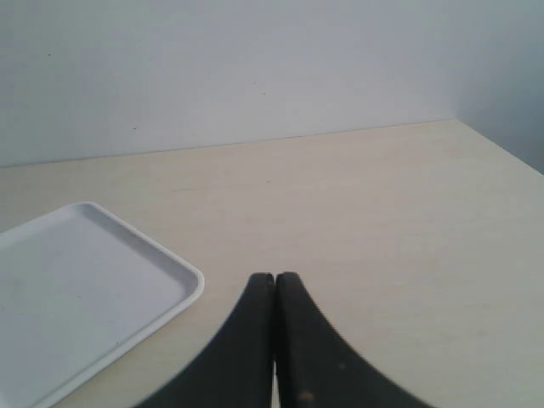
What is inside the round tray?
The tray isn't round; it has straight sides with rounded corners, and the part in view is empty.
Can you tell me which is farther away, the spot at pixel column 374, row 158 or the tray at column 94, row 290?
The spot at pixel column 374, row 158.
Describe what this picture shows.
A dark gripper reaches in from the bottom over a light wood-coloured table with a shallow white tray on it and a plain pale wall behind.
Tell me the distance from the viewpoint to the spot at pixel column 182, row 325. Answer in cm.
About 36.4 cm.
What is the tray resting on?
The tray is on the light wood-coloured table.
